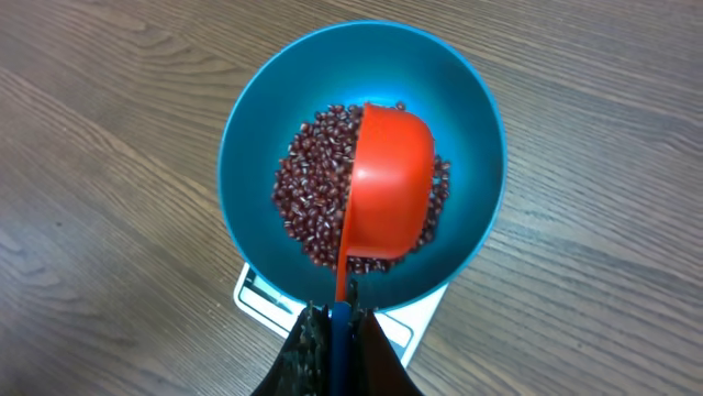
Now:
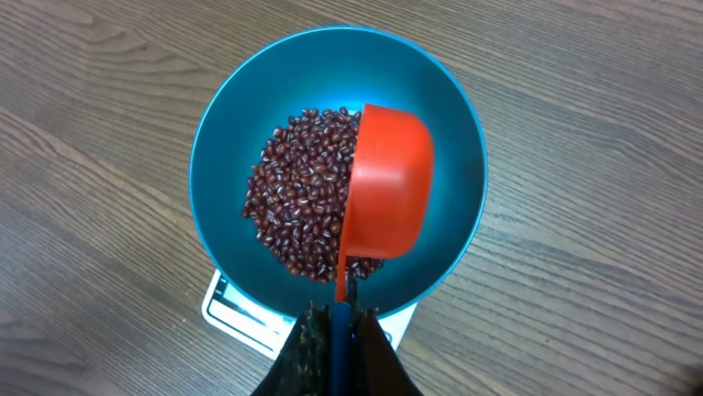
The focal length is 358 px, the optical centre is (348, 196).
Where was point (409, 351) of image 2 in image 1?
[431, 347]
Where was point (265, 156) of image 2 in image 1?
[292, 150]
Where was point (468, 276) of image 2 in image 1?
[495, 274]
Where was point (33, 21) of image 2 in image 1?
[97, 31]
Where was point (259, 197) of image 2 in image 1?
[285, 189]
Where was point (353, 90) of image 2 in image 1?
[377, 85]
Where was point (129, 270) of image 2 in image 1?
[171, 256]
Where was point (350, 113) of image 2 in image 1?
hidden
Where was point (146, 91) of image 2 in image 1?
[189, 91]
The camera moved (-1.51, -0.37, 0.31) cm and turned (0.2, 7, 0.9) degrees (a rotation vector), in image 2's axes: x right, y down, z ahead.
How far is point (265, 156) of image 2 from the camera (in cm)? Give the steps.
Same point in image 1: (292, 150)
Lens distortion: small
With the camera's turn undone = (292, 150) rotated by (-0.2, -7, -0.9) degrees = (245, 151)
Shift in x = 245 - 265 = -20 px
Pixels from centre = 245 - 348 = -103 px
Depth = (focal length * move right - pixels from centre * move ahead) / shift = (358 * (-1.51) - (-103) * 0.31) / (-20) = (-540.58 - (-31.93)) / (-20) = -508.65 / (-20) = 25.4 cm
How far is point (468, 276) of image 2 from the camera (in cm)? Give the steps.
Same point in image 1: (495, 274)
Lens distortion: small
With the camera's turn undone = (495, 274) rotated by (-0.2, -7, -0.9) degrees = (447, 270)
Shift in x = 447 - 468 = -21 px
Pixels from centre = 447 - 348 = 99 px
Depth = (focal length * move right - pixels from centre * move ahead) / shift = (358 * (-1.51) - 99 * 0.31) / (-21) = (-540.58 - 30.69) / (-21) = -571.27 / (-21) = 27.2 cm
